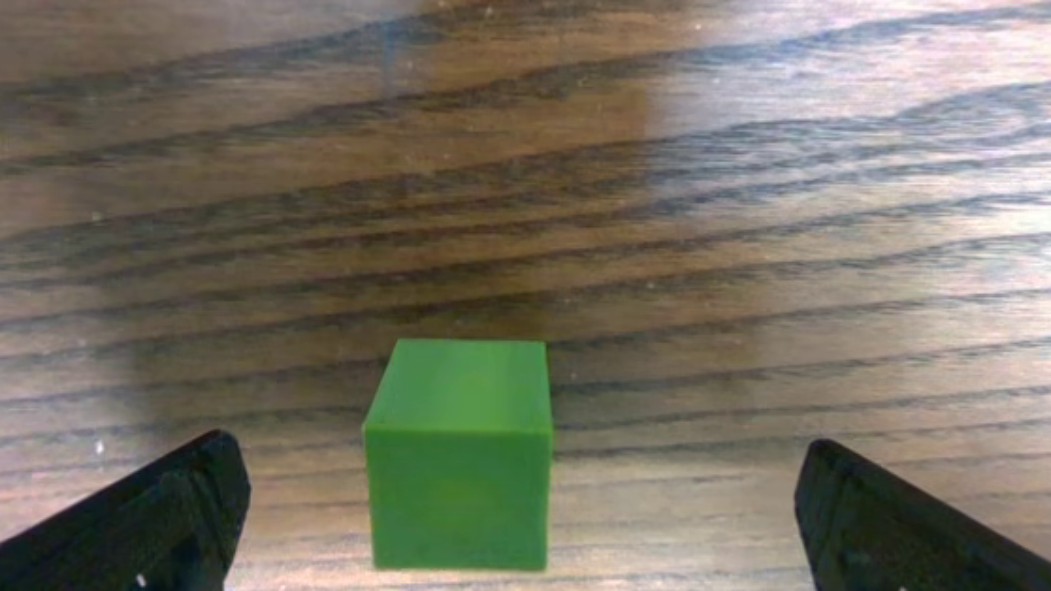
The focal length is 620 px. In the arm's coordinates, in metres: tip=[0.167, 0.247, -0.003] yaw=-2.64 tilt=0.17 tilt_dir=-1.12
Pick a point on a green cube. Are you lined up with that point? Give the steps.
Green cube: at (460, 454)
Going straight down, the gripper lands at: (520, 470)
Offset right in the picture: about -0.009 m
Offset up in the picture: about 0.012 m
Picture right, in the arm's axes = (cos(yaw), sin(yaw)) = (cos(-2.64), sin(-2.64)) = (-0.877, -0.481)
Picture up, in the arm's axes = (-sin(yaw), cos(yaw)) = (0.481, -0.877)
Move = offset right * picture right + offset up * picture up = -0.009 * (-0.877, -0.481) + 0.012 * (0.481, -0.877) = (0.014, -0.006) m
New position = tip + move = (0.167, 0.247) + (0.014, -0.006) = (0.181, 0.241) m
Distance to move = sqrt(0.014^2 + (-0.006)^2) = 0.015 m
Lined up (within 0.02 m)? 0.015 < 0.02, so yes
